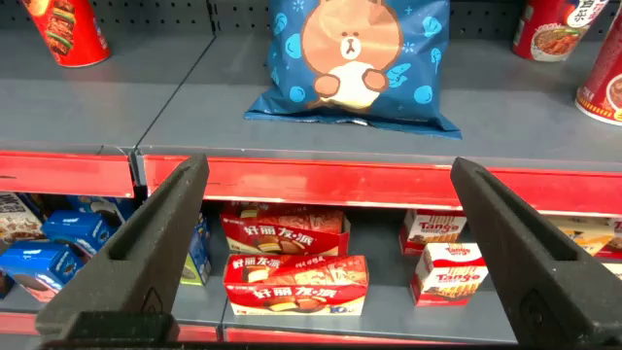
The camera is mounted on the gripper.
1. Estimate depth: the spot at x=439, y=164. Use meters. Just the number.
0.282
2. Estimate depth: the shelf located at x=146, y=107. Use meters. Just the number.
0.344
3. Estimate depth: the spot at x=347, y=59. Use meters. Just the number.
0.306
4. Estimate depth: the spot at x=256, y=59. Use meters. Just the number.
0.433
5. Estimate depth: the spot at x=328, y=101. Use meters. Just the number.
0.313
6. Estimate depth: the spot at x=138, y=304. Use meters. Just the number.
0.070
